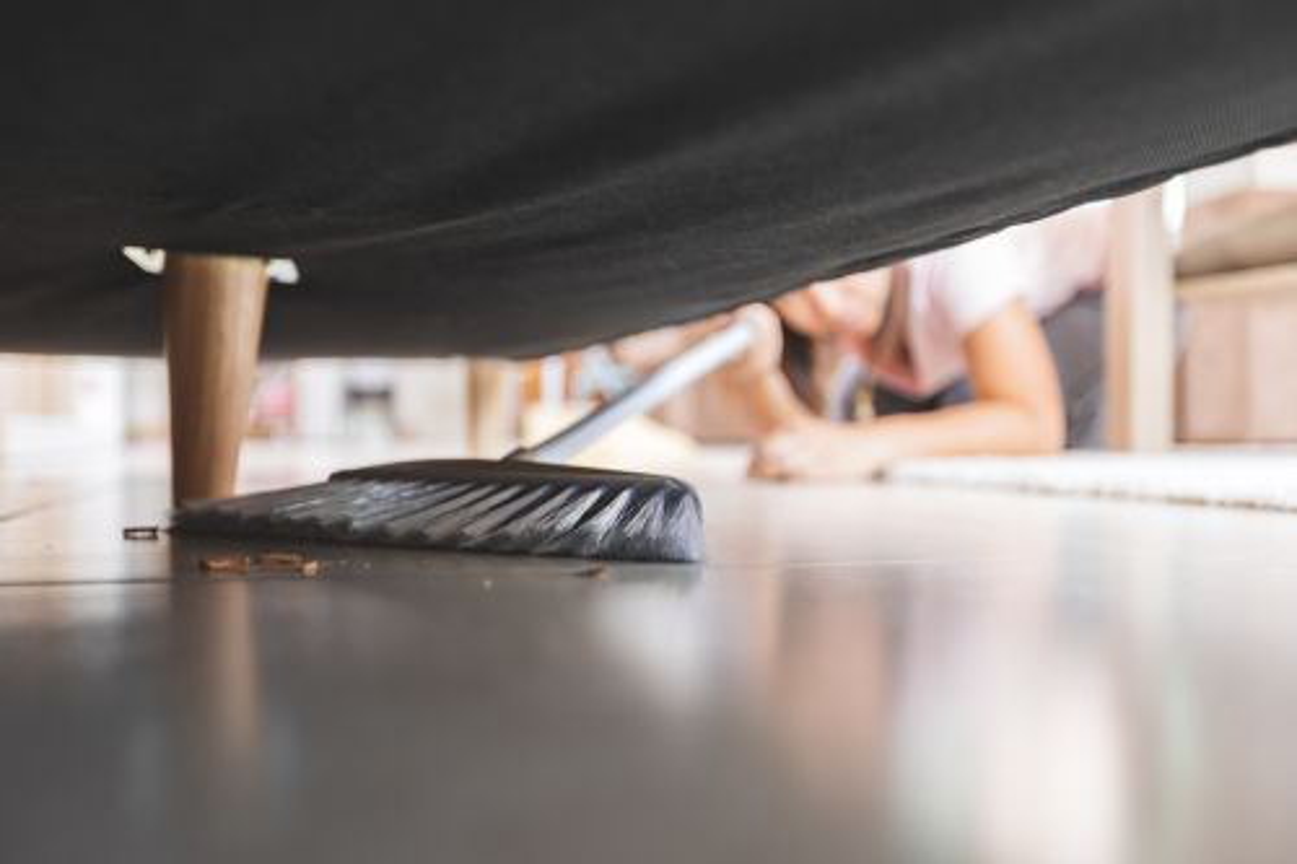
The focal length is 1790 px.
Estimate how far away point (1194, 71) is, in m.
0.855
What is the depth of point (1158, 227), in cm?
178.9
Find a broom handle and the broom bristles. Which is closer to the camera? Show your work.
Broom handle: pixel (644, 395), depth ≈ 149.5 cm
Broom bristles: pixel (475, 512), depth ≈ 99.8 cm
Depths: 99.8 < 149.5
Closer to the camera: broom bristles
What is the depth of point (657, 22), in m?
0.825
